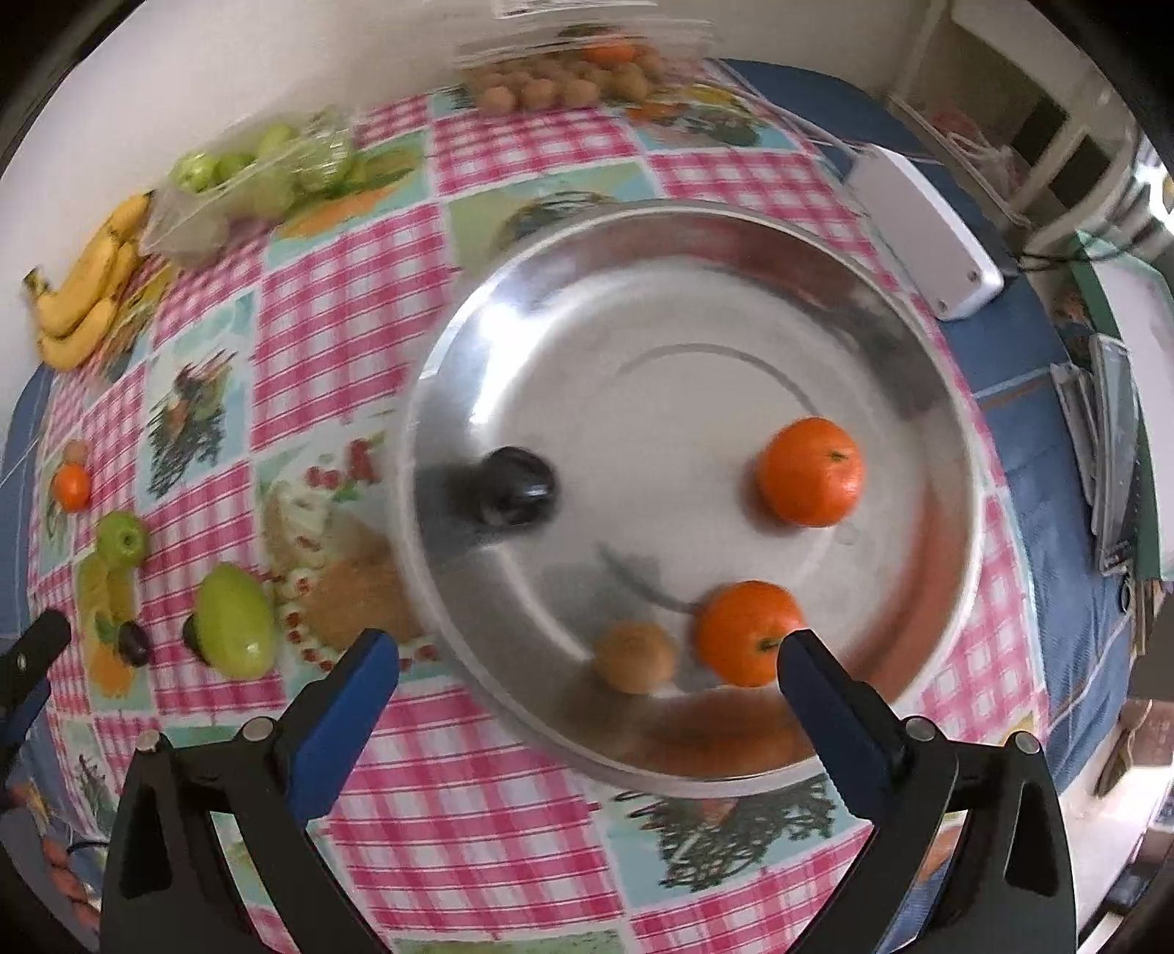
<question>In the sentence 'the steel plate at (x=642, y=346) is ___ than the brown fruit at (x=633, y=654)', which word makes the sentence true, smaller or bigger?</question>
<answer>bigger</answer>
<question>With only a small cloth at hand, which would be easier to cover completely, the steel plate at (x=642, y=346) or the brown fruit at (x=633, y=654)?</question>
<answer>the brown fruit</answer>
